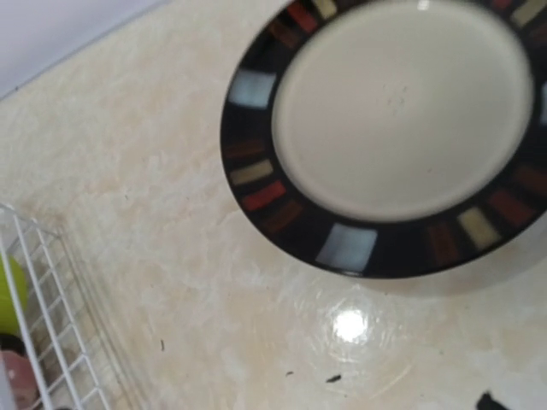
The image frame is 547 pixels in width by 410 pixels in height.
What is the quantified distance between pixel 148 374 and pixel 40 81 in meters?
0.436

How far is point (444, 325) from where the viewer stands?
8.70 inches

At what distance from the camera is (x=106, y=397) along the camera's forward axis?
0.935 feet

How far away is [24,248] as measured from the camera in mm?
339

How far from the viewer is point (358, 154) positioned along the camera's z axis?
0.825 feet

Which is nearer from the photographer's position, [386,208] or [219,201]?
[386,208]

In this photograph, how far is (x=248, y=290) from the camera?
285mm

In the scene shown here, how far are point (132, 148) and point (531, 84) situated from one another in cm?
32.3

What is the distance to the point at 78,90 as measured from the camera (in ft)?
1.560

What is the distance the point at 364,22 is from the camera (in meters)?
0.278

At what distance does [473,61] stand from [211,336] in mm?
240

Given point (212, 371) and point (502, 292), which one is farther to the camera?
point (212, 371)

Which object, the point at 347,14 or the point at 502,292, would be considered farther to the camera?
the point at 347,14

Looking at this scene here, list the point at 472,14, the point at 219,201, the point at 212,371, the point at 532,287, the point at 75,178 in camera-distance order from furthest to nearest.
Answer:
the point at 75,178 → the point at 219,201 → the point at 212,371 → the point at 472,14 → the point at 532,287

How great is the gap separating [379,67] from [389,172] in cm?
7.4

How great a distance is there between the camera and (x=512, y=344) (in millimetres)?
201

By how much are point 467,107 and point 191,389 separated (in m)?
0.249

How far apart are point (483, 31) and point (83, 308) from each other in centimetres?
36.8

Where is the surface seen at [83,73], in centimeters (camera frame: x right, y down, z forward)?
(-22.1, -15.7, 48.4)

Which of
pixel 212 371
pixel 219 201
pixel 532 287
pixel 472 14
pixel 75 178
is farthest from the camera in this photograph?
pixel 75 178

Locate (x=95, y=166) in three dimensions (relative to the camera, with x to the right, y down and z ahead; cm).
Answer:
(-17.0, -3.8, 40.9)

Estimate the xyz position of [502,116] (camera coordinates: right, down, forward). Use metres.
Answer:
(0.126, -0.048, 0.216)

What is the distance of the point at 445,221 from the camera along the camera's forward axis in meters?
0.207
